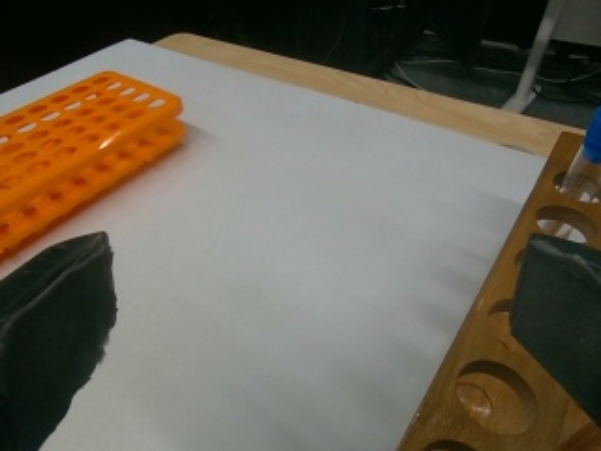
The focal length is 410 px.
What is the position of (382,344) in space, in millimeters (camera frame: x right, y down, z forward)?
(46, 67, 234)

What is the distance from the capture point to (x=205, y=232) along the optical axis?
0.302 meters

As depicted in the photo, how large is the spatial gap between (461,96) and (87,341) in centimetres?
184.9

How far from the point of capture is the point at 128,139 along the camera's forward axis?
326 millimetres

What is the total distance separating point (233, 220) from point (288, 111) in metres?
0.167

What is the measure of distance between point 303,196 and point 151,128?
0.467 feet

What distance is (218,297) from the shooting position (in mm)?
259

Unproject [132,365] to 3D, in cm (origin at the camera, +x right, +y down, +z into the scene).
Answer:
(-9.7, 8.1, 22.8)

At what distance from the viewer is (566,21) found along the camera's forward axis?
1.402 metres

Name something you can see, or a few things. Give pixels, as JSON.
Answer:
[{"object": "wooden rack", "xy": [517, 350]}]

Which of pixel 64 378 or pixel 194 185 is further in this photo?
pixel 194 185

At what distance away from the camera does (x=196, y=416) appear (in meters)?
0.207

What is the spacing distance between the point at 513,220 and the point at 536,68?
1.484m

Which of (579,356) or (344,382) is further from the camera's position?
(344,382)

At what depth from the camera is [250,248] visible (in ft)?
0.950

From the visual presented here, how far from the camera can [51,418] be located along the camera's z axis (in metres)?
0.061

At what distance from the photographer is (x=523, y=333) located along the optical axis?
8.4 centimetres

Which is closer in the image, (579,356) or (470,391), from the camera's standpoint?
(579,356)
